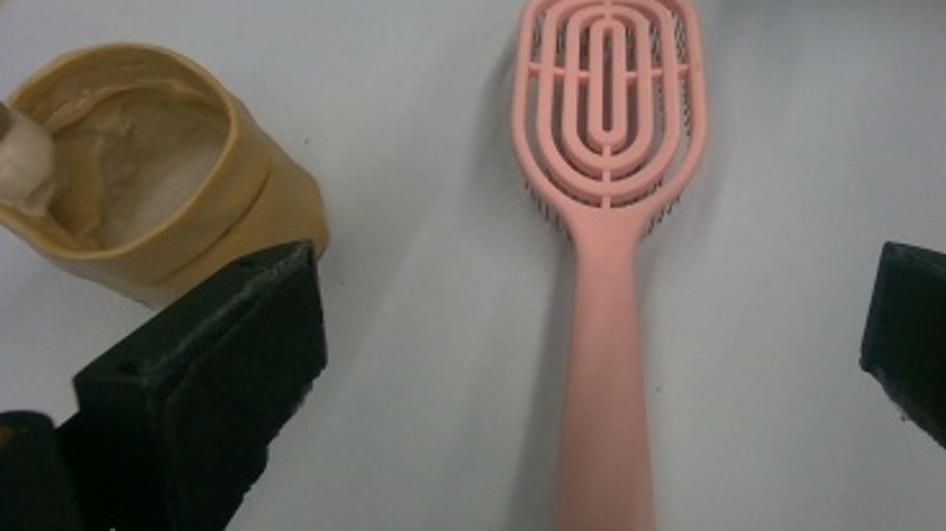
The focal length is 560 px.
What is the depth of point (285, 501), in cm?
18.7
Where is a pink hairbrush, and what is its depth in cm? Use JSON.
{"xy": [608, 91], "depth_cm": 21.9}
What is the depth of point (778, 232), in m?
0.225
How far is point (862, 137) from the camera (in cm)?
24.3
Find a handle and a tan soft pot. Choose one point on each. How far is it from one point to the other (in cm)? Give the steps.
Handle: pixel (606, 480), depth ≈ 15.4 cm
Tan soft pot: pixel (129, 103), depth ≈ 18.8 cm
Offset across the image ≈ 19.4 cm
Depth offset = 18.8 - 15.4 = 3.4 cm
Total distance = √(offset across the image² + depth offset²) = √(19.4² + 3.4²) = 19.7 cm
